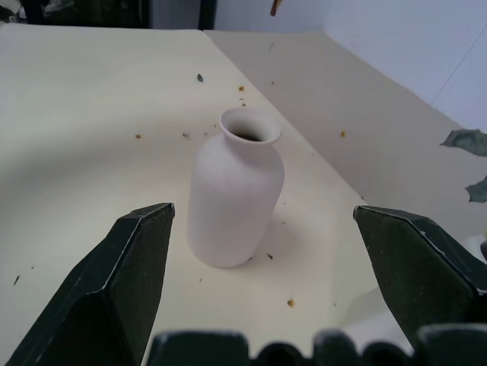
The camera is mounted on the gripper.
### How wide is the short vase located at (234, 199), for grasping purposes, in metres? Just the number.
0.071

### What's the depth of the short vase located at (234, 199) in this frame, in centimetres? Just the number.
23.0

